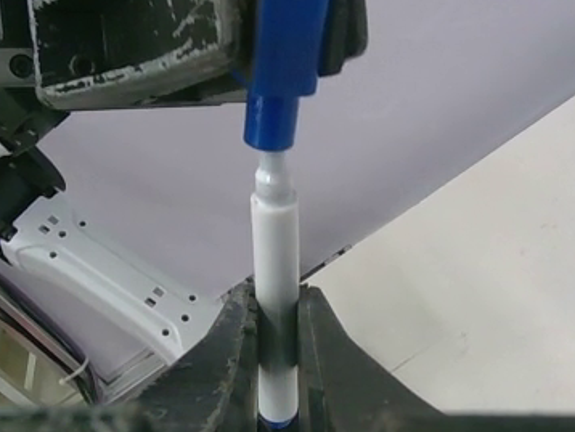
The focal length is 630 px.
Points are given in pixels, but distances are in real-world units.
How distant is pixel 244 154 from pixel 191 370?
67.9cm

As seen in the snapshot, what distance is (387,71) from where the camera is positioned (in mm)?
762

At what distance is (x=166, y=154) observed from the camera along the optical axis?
0.743m

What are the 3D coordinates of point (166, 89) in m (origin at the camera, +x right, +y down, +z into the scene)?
(-0.024, -0.025, 0.122)

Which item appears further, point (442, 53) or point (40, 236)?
point (442, 53)

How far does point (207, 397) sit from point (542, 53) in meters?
0.823

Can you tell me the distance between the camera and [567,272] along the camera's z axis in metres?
0.549

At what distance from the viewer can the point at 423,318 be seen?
603mm

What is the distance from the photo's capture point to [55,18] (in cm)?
14.7

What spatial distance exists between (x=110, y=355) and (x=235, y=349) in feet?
2.554

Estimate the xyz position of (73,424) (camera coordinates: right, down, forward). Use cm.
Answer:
(-1.2, 1.1, 3.4)

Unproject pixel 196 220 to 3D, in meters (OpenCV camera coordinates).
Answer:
(-0.114, 0.006, 0.787)

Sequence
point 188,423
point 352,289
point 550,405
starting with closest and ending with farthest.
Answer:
1. point 188,423
2. point 550,405
3. point 352,289

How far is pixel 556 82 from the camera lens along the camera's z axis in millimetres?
818

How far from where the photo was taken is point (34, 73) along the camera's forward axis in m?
0.162

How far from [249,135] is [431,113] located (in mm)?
725

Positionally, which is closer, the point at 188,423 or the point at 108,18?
the point at 188,423

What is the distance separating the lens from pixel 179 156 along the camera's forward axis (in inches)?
29.37

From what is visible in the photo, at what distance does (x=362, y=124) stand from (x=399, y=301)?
248 millimetres

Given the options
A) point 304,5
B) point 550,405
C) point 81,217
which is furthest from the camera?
point 81,217

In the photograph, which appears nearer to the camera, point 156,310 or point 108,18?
point 108,18

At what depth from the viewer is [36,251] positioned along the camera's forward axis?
18.88 inches
